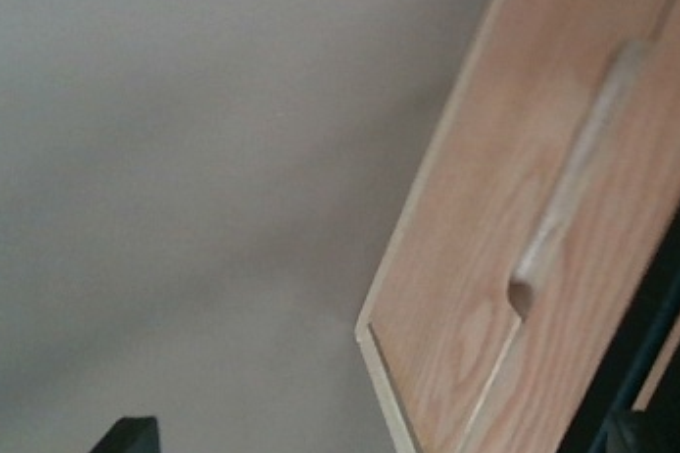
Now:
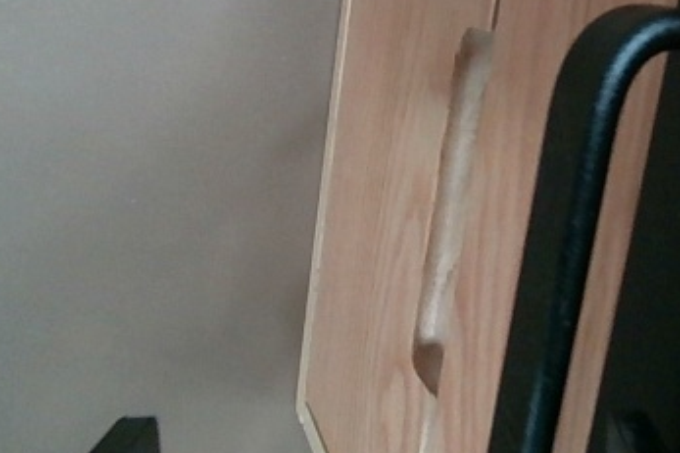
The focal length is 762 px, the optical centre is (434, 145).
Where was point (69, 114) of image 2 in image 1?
[248, 29]
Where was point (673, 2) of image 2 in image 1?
out of view
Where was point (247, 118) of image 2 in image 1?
[386, 71]
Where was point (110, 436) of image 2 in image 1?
on the gripper
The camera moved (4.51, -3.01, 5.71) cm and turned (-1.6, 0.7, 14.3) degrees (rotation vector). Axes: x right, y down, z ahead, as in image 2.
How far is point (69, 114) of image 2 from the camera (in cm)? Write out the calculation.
Same point in image 1: (248, 29)
Lens distortion: small
With the camera's turn undone = (248, 29) rotated by (1.6, -0.7, -14.3) degrees = (212, 58)
Parallax in x = 212 − 69 = 143 px
Pixels from centre = 212 − 434 = -222 px
Depth = (focal length × move right − pixels from centre × move ahead) / parallax = (762 × 4.51 − (-222) × 5.71) / 143 = (3436.62 − (-1267.62)) / 143 = 4704.24 / 143 = 32.9 cm
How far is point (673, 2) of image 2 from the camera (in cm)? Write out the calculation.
Same point in image 1: out of view, so can't triangulate
Depth ≈ 15.2 cm
